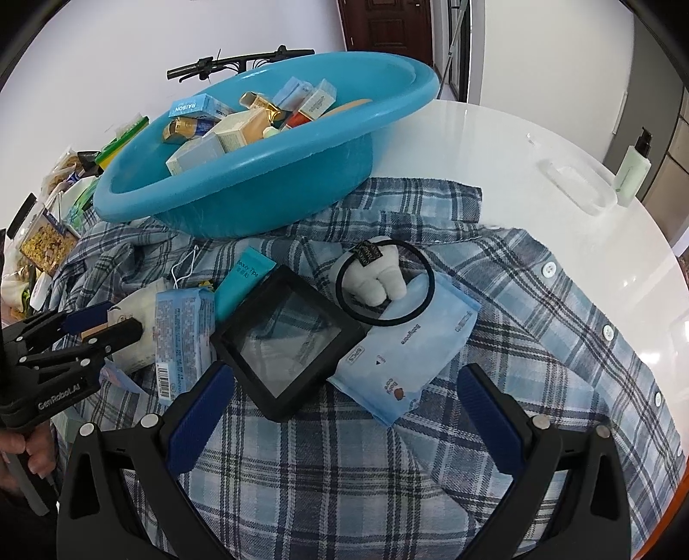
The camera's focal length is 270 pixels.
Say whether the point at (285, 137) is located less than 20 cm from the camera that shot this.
yes
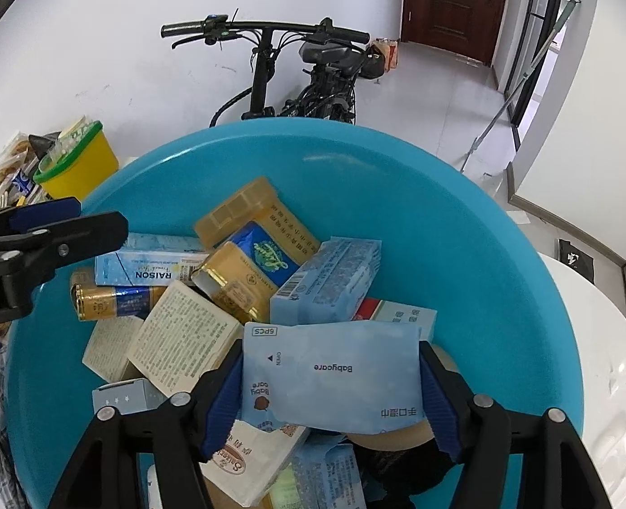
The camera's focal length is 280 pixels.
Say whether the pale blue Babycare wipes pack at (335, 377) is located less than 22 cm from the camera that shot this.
yes
